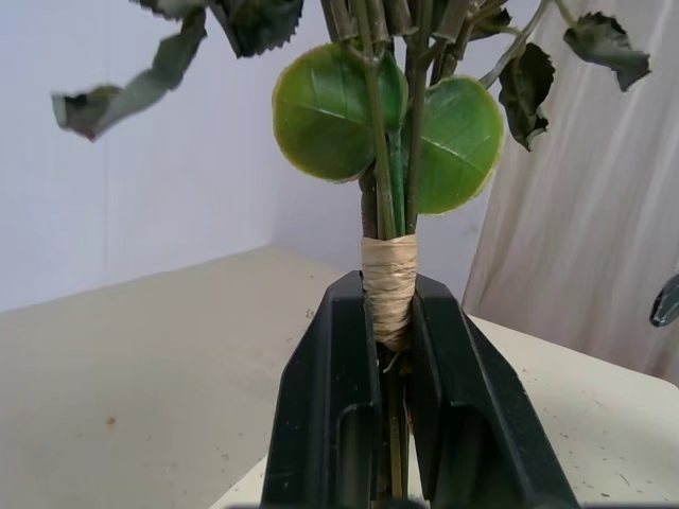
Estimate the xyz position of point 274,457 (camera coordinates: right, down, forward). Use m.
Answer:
(-0.009, 0.027, 0.056)

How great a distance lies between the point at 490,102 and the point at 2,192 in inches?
21.52

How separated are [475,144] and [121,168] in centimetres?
59.4

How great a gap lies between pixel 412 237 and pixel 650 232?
1.149 meters

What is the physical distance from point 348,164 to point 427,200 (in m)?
0.017

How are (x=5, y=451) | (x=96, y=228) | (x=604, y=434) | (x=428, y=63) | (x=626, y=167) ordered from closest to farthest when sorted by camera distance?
(x=428, y=63)
(x=5, y=451)
(x=604, y=434)
(x=96, y=228)
(x=626, y=167)

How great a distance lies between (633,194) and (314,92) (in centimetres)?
114.7

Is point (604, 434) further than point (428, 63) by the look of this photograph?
Yes

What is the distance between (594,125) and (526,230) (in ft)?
0.979

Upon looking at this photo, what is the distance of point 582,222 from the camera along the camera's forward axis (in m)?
1.041

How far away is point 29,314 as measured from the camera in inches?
20.18

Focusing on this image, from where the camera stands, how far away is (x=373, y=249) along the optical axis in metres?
0.080

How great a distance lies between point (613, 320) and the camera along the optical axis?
41.17 inches

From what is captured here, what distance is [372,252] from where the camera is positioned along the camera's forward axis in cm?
8.0

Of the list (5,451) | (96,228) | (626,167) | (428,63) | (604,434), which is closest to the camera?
(428,63)

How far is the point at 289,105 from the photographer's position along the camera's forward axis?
0.079m

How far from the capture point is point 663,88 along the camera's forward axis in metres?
0.915

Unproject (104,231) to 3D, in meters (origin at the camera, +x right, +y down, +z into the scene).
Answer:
(-0.324, -0.035, 0.570)

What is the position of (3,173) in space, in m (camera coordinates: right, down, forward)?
(-0.366, -0.091, 0.448)

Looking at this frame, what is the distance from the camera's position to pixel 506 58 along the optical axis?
0.106m

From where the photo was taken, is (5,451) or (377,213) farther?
(5,451)

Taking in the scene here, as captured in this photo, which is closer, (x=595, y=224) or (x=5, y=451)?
(x=5, y=451)

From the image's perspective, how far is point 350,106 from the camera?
7.7 cm
